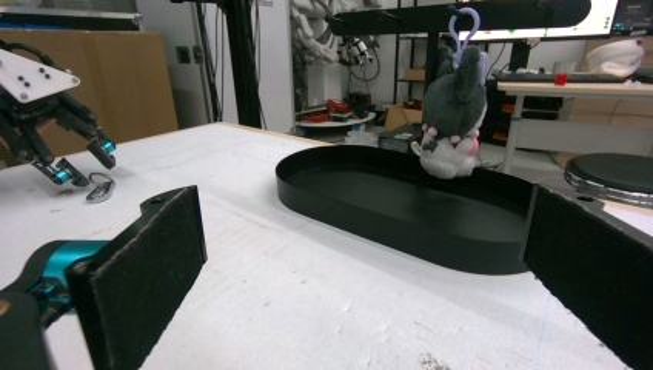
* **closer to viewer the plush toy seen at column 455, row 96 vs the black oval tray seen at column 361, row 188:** plush toy
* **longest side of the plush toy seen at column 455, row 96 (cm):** 12
